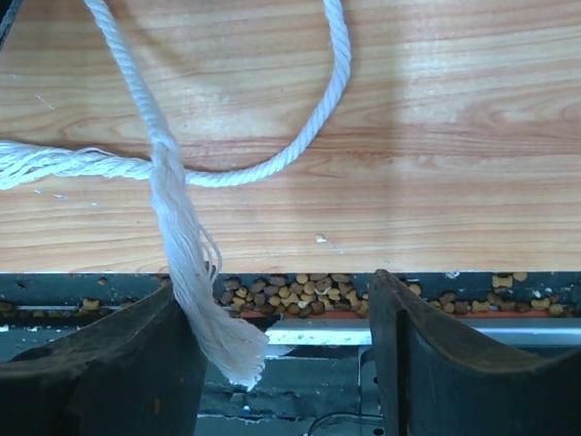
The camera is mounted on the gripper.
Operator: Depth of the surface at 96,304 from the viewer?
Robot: 26.7 centimetres
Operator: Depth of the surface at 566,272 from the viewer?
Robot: 22.2 centimetres
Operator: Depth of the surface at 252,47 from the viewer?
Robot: 17.5 centimetres
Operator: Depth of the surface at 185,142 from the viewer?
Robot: 19.6 centimetres
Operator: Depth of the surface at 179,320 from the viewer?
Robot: 10.8 centimetres
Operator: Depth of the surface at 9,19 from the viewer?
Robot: 15.1 centimetres
